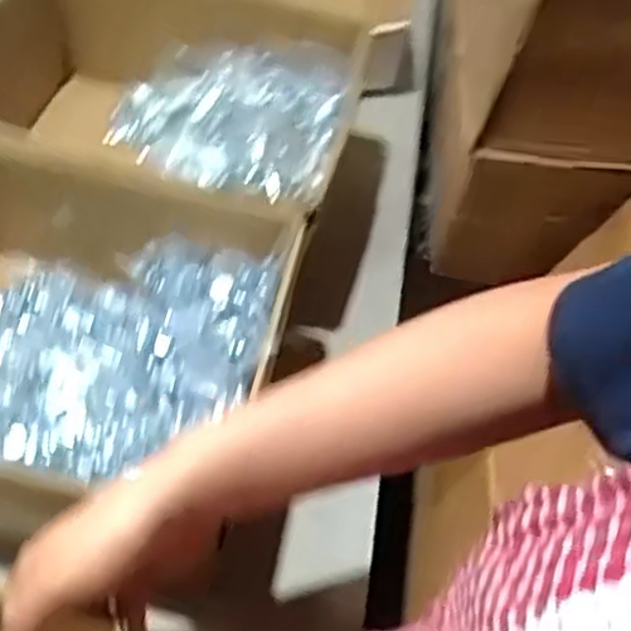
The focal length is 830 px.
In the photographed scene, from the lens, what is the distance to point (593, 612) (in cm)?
22.7

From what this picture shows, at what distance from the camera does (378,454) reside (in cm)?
42.9

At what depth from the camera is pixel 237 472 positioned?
16.01 inches

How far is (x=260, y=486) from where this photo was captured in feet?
1.35

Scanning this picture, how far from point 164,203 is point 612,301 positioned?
0.35m

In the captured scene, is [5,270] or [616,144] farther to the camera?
[616,144]

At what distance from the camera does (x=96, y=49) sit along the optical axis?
881 mm

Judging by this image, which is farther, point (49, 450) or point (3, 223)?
point (3, 223)

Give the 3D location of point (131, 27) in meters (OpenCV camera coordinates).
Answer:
(-0.183, -0.273, 0.846)

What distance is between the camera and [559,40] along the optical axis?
736 millimetres

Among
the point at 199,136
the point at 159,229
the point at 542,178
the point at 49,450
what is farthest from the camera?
the point at 542,178

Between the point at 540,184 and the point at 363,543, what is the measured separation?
392 mm

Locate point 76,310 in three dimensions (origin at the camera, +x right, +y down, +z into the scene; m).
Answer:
(-0.180, -0.004, 0.618)

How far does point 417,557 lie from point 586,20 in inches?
19.31

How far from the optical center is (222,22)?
841mm

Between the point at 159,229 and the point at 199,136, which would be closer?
the point at 159,229

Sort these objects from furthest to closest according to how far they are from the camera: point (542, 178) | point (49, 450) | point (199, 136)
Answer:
point (542, 178)
point (199, 136)
point (49, 450)

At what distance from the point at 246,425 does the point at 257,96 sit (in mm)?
424

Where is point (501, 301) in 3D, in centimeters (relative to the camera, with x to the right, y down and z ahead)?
(8.8, -0.3, 44.8)

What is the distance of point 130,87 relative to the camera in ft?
2.92

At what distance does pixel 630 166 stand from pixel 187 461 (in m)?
0.56

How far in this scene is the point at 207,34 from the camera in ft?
2.80

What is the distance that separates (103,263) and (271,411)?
339 millimetres
